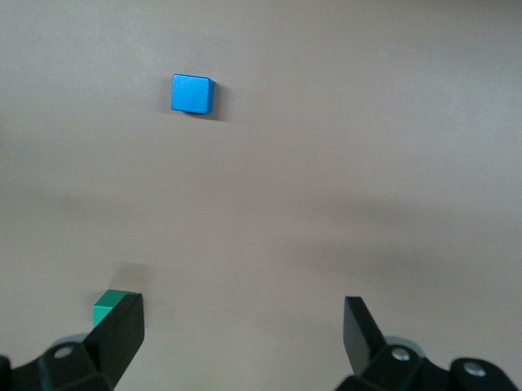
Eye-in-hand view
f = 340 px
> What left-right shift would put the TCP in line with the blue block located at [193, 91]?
8.9 cm to the left.
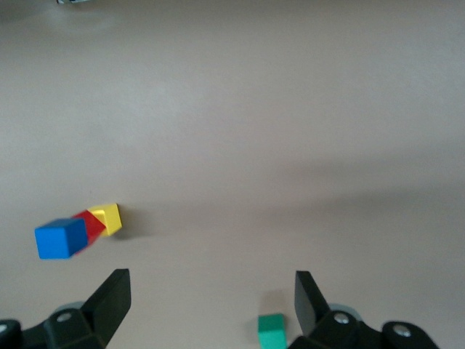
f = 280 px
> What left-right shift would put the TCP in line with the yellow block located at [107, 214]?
22.0 cm to the left.
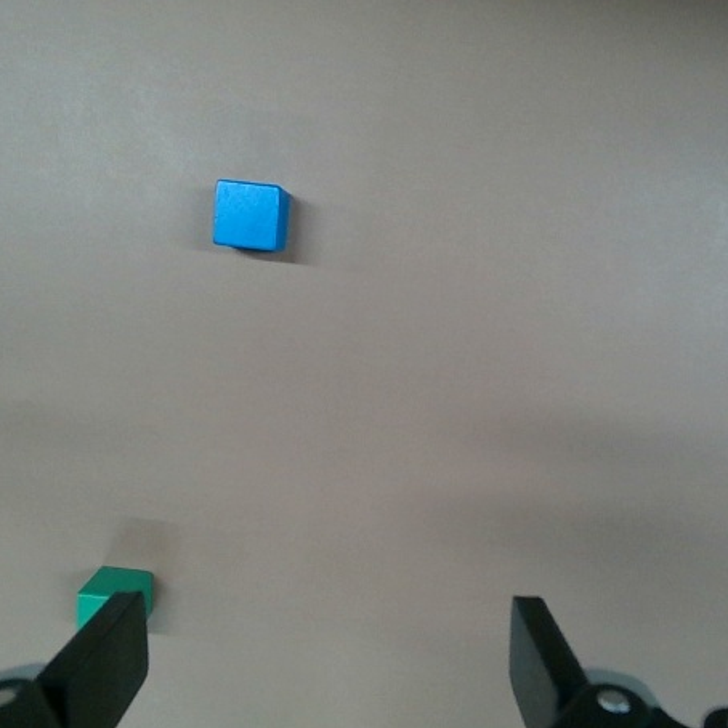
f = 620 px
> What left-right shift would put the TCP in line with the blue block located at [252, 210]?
8.0 cm to the left.
